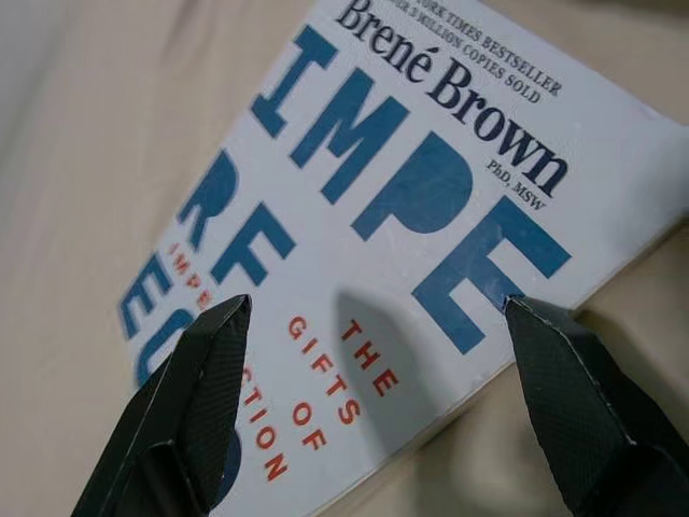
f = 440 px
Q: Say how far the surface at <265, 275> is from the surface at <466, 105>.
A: 8.8 centimetres
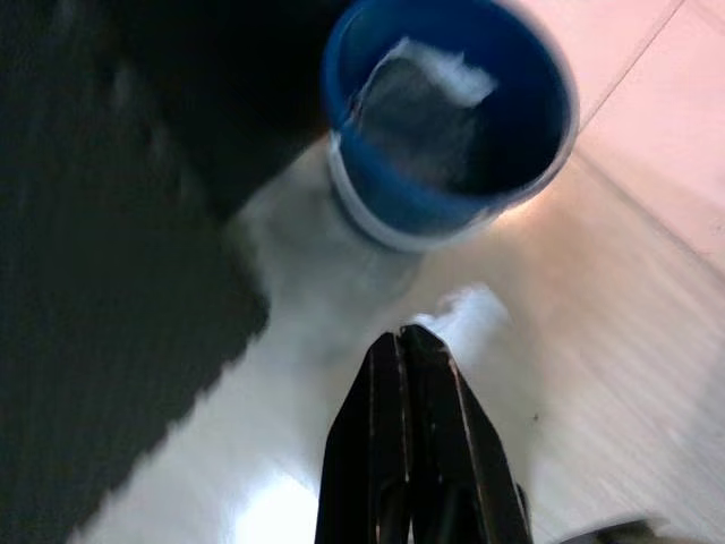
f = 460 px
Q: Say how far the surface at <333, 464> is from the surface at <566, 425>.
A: 73.2 centimetres
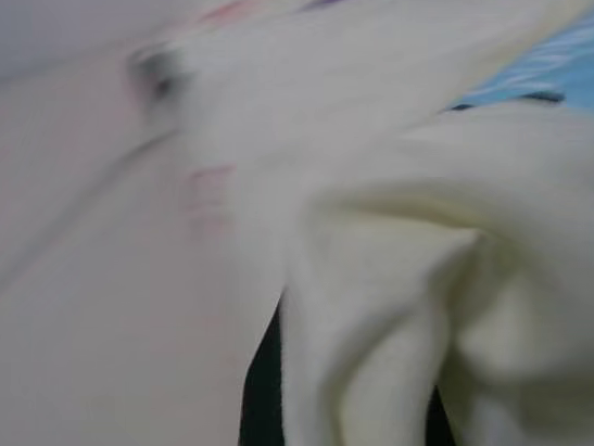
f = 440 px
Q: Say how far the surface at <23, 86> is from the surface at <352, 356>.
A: 98.3 centimetres
